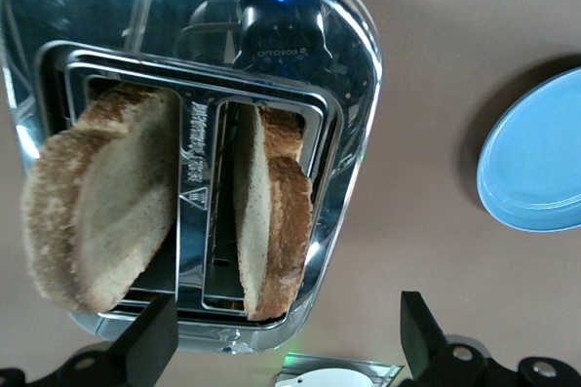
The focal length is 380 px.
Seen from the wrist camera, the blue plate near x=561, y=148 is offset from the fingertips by 26.3 cm to the right.
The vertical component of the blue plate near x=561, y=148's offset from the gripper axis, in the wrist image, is 5.1 cm up.
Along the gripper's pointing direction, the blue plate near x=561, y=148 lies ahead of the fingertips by 22.7 cm.
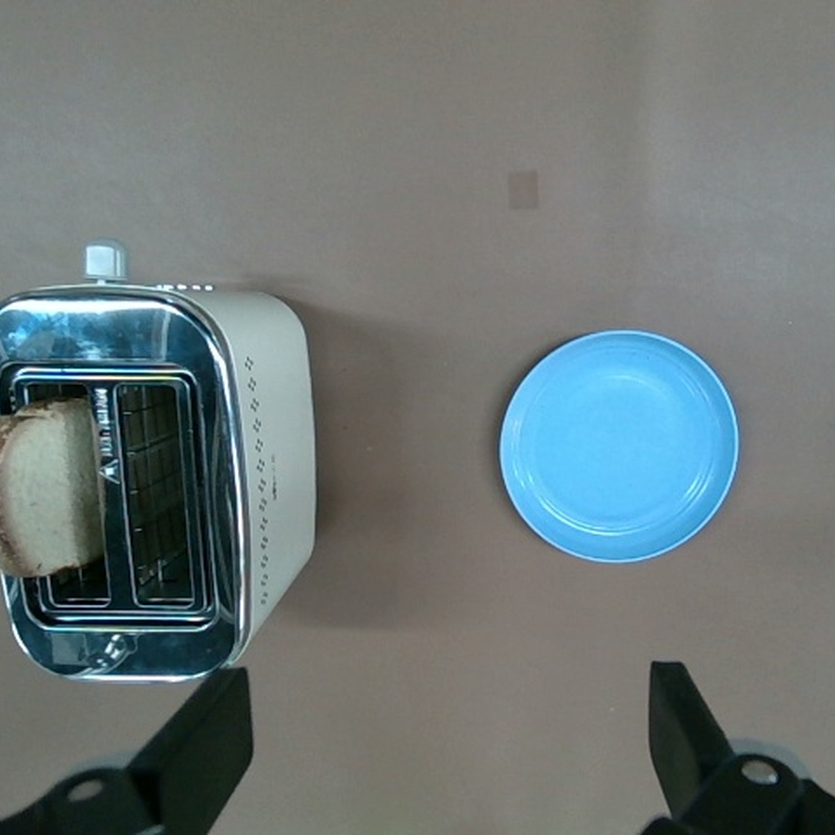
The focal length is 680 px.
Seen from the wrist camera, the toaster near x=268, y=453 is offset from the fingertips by 14.3 cm to the left.
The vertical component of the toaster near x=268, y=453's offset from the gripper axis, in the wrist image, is 1.8 cm up.
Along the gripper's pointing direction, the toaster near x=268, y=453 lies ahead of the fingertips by 28.8 cm.
